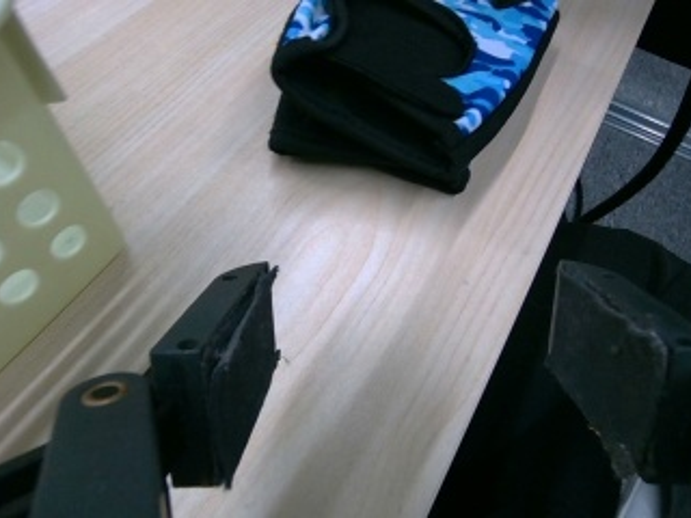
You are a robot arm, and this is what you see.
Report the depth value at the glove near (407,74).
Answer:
about 14.9cm
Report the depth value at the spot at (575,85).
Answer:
about 19.3cm
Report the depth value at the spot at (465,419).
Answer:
about 12.6cm
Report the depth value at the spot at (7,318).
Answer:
about 11.9cm
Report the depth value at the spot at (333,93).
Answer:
about 14.8cm
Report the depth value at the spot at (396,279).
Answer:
about 14.6cm
